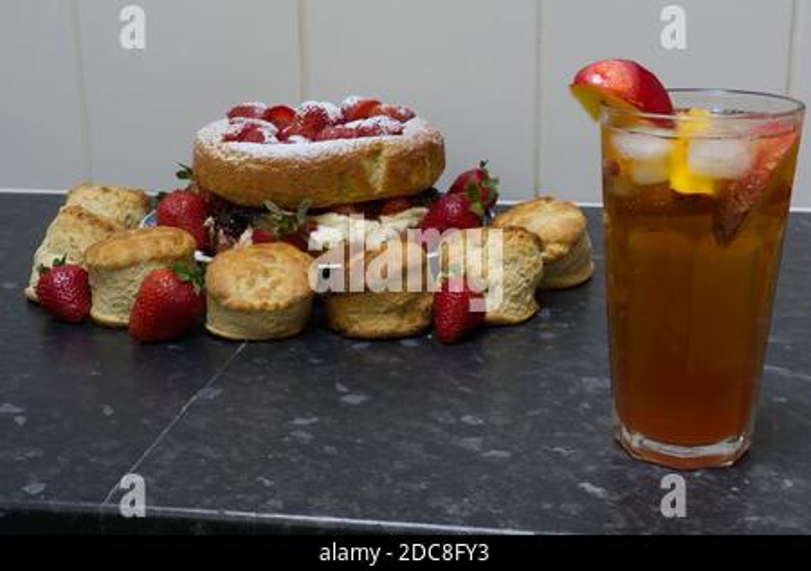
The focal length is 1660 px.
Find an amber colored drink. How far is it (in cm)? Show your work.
Location: (692, 267)
Edge pixels: (674, 465), (710, 94)
Size in the image = √((710 - 674)² + (465 - 94)²) = 373 px
True size ≈ 16.1 cm
Depth = focal length · true size / size in the image = 1660 · 16.1 / 373 = 71.7 cm
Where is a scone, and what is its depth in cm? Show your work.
Location: (130, 267)
Edge pixels: (91, 307), (179, 229)
Size in the image = √((179 - 91)² + (307 - 229)²) = 118 px
True size ≈ 6.4 cm
Depth = focal length · true size / size in the image = 1660 · 6.4 / 118 = 90.0 cm
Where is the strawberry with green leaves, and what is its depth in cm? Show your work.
Location: (168, 303)
Edge pixels: (136, 339), (199, 267)
Size in the image = √((199 - 136)² + (339 - 267)²) = 96 px
True size ≈ 5.1 cm
Depth = focal length · true size / size in the image = 1660 · 5.1 / 96 = 88.2 cm
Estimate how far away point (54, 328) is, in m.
0.921
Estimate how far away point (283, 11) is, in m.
1.190
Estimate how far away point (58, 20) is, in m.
1.239
